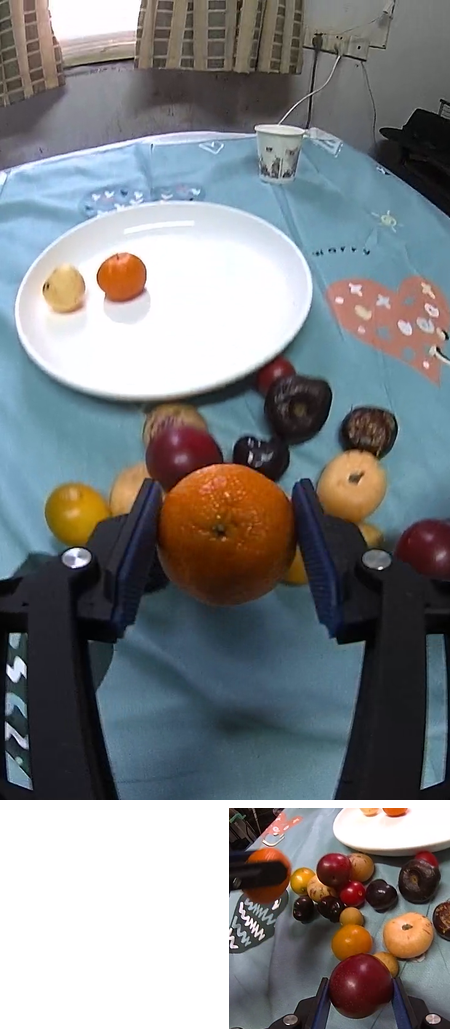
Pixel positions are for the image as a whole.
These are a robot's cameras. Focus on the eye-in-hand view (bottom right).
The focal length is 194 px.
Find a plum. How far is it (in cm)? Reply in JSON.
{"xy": [361, 985], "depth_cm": 10.0}
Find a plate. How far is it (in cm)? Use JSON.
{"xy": [444, 826], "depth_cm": 24.0}
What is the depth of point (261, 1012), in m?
0.193
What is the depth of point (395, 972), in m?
0.162
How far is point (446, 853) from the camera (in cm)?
22.1
